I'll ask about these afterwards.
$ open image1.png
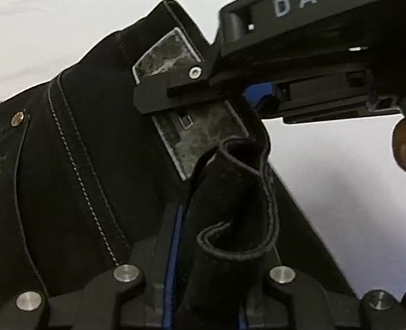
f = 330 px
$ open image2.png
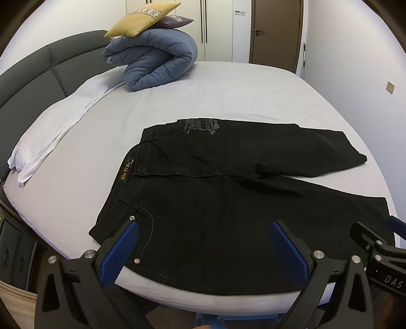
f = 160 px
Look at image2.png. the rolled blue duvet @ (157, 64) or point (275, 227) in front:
Point (275, 227)
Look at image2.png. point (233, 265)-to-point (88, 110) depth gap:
63.7cm
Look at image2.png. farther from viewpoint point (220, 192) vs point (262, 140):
Point (262, 140)
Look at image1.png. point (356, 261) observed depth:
22.7cm
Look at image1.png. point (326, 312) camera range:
6.8cm
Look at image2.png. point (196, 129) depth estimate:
44.4cm
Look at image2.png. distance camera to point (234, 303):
16.6cm
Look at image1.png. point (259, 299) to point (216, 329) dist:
2.0cm
